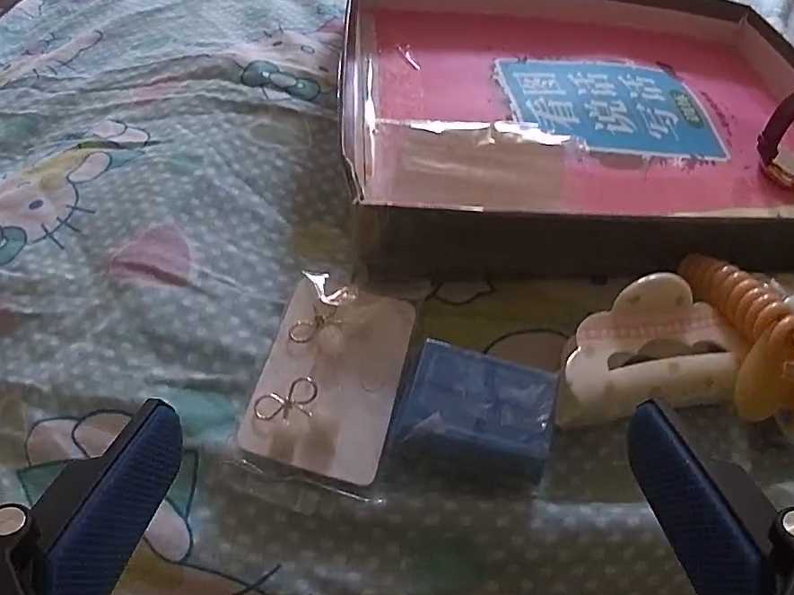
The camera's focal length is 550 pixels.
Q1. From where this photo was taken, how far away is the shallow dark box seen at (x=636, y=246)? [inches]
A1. ~7.5 in

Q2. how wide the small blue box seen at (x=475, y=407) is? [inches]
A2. ~1.7 in

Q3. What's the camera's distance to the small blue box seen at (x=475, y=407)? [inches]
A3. ~5.7 in

